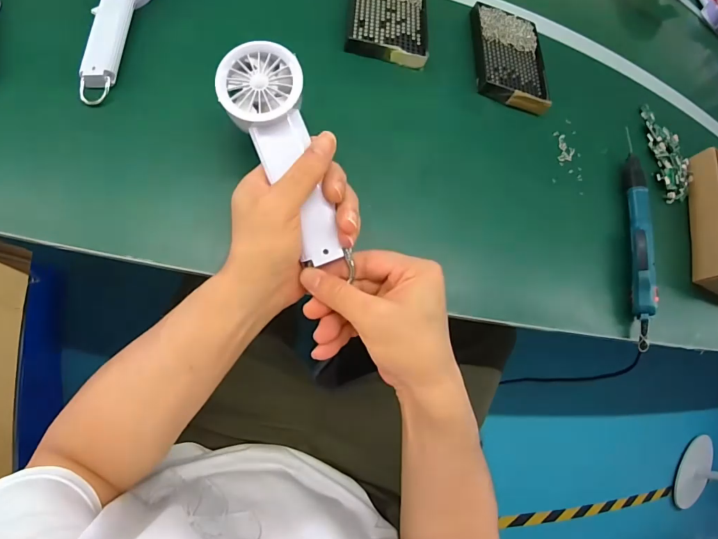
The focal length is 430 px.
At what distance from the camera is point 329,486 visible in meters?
0.399

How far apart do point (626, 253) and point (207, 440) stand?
1.791 feet

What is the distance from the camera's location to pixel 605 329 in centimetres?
44.6

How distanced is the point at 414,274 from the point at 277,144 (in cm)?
13.9

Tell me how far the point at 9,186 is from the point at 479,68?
53.8 centimetres

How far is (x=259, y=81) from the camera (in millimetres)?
279

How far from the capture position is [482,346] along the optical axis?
1.668 ft

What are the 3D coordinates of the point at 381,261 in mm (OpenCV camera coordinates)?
(17, -6, 323)

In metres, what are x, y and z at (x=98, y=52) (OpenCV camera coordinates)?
(-0.251, -0.219, 0.327)

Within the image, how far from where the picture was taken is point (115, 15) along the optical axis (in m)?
0.332

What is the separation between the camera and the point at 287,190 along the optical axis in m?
0.282

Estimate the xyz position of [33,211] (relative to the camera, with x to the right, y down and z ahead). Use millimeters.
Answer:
(-318, -56, 329)

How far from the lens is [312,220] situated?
30.9 cm

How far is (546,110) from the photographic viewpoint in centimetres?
45.5

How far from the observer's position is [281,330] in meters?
0.495
